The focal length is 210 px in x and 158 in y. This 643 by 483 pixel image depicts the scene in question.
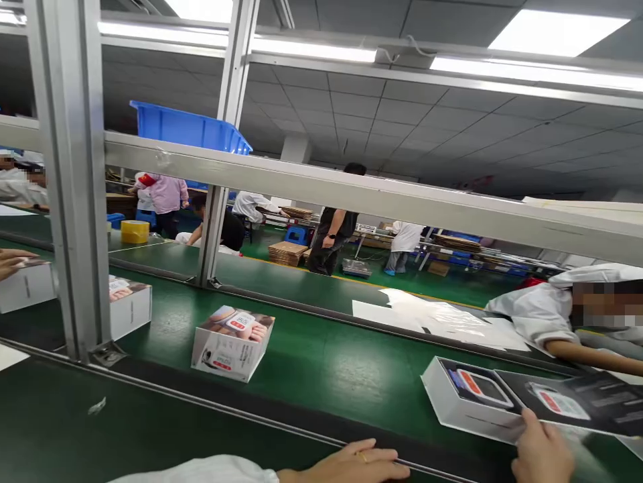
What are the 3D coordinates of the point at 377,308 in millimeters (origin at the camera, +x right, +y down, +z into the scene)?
(206, 333, 790)

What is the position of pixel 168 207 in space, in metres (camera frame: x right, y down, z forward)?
(-2.103, -0.626, 2.829)

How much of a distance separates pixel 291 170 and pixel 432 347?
0.75 meters

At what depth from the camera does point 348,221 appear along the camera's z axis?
1758mm

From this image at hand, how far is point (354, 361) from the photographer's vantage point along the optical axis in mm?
506

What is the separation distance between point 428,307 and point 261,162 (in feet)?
3.11

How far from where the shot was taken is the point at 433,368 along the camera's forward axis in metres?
0.47

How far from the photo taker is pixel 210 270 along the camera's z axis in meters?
0.70

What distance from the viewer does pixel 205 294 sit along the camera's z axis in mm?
711

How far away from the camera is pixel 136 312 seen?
0.46 m

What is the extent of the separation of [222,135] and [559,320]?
4.323ft

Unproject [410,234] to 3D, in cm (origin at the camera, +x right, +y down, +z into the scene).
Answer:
(141.4, -15.2, 343.3)

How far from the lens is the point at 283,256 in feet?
10.22

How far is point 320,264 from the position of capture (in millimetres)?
1851

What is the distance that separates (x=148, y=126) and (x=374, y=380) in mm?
745

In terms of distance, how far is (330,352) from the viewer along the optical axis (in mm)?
521
